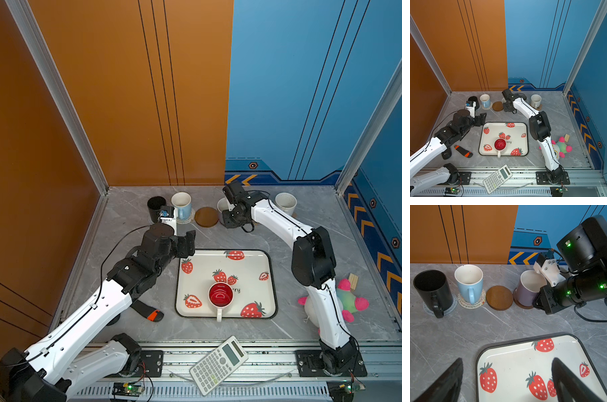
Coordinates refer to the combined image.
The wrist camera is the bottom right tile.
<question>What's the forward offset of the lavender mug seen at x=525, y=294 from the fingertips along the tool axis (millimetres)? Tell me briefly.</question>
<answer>Around 262 mm forward.</answer>
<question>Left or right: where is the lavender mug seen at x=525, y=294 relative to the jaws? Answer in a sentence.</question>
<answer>For the lavender mug seen at x=525, y=294, it's right.</answer>
